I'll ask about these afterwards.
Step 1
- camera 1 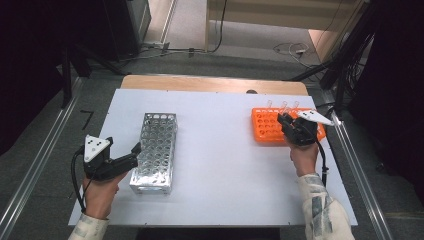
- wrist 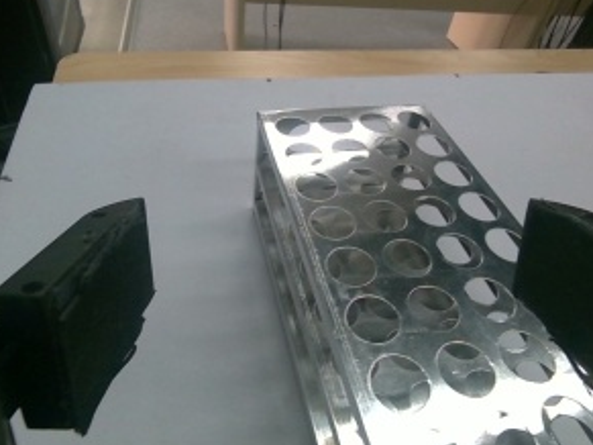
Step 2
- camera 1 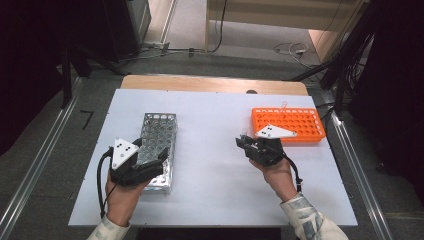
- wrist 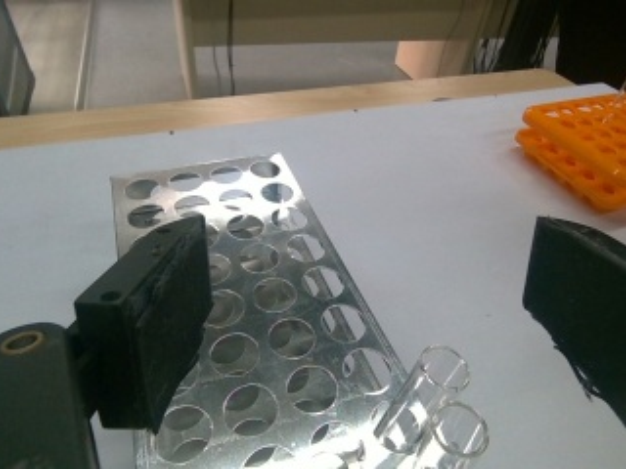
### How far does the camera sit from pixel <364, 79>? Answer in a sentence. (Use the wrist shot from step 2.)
I'd say 216.6 centimetres.

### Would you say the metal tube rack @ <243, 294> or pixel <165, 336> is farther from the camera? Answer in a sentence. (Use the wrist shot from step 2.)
I think the metal tube rack @ <243, 294>.

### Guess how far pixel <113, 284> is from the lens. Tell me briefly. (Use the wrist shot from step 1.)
Close to 7.8 centimetres.

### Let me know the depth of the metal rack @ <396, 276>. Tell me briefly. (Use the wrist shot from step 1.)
16.8 centimetres, roughly.

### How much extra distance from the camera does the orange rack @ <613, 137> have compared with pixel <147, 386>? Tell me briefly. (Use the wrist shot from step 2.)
Around 30.9 centimetres, I think.

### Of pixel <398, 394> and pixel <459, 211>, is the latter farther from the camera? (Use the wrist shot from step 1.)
yes

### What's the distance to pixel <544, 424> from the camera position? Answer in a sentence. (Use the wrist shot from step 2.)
Pixel <544, 424> sits about 22.9 centimetres away.

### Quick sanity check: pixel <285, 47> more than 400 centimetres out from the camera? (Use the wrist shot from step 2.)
no

